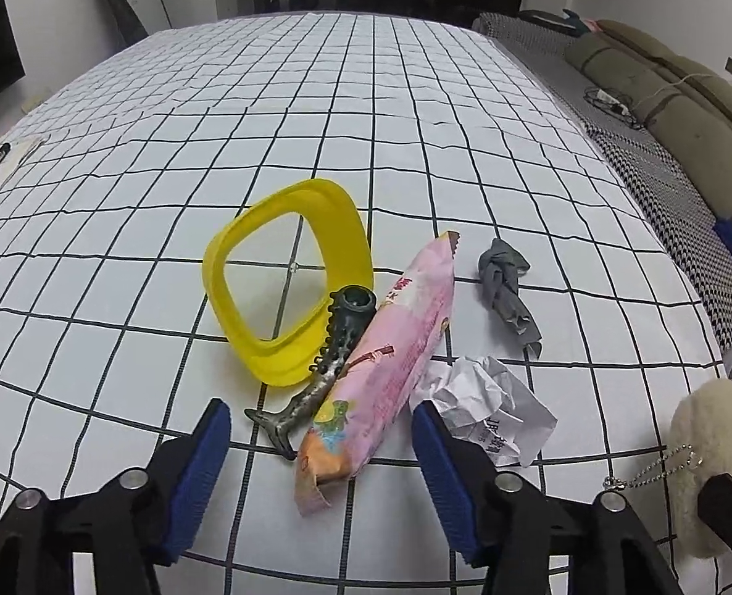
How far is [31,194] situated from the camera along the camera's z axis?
234 mm

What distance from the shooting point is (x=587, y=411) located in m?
0.150

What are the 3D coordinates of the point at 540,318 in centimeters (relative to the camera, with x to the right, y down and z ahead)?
(9.1, 1.0, 18.2)

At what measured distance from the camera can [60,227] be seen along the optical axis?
0.204 m

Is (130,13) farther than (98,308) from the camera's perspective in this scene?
Yes

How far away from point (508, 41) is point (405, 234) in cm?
271.9

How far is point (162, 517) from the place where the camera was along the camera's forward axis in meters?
0.059

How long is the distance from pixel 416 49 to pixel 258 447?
0.595 m

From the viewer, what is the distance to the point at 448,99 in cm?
35.9

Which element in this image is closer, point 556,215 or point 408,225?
point 408,225

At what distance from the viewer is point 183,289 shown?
0.178 m

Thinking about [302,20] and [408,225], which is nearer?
[408,225]

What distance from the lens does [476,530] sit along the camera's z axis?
2.54 inches

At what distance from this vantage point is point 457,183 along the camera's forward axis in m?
0.251

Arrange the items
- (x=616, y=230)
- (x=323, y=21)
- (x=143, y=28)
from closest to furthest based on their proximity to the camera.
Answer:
(x=616, y=230)
(x=323, y=21)
(x=143, y=28)

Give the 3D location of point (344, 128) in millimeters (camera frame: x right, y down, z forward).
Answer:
(-15, -141, 293)

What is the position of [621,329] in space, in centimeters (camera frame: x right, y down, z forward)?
(14.8, 1.6, 18.2)

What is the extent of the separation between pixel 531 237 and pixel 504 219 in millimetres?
21

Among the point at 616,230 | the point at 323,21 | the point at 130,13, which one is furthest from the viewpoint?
the point at 130,13

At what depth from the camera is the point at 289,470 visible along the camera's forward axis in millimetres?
127

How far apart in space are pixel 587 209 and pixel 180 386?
293 millimetres

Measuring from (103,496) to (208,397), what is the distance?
85 millimetres

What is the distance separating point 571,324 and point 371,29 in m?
0.669
